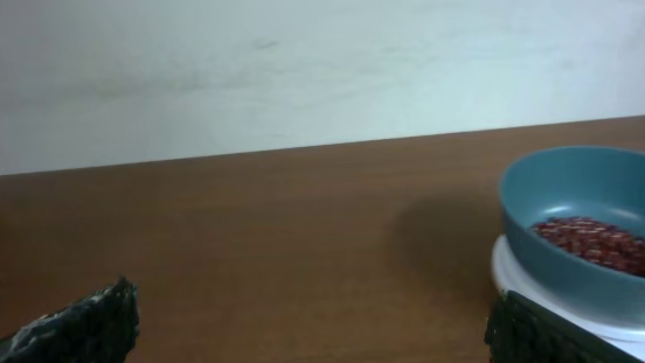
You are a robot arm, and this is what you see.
> Given the spot at pixel (x=576, y=90) and the bowl near (x=600, y=231), return the one closer to the camera.
bowl near (x=600, y=231)
> How do the spot at pixel (x=188, y=248) and the spot at pixel (x=76, y=335) compare, which is closer to the camera?
spot at pixel (x=76, y=335)
> Tell me the distance between the camera and the spot at pixel (x=539, y=2). [inches] Leave out the unit.
20.6
> Can you estimate how far the spot at pixel (x=539, y=2) is from the bowl near (x=600, y=231)? [inches] Leave out the unit.
13.9
> depth from camera for the spot at pixel (x=624, y=278)
[inches] Leave out the unit.
8.9
> Under 10 inches from the camera, the spot at pixel (x=505, y=83)?
No
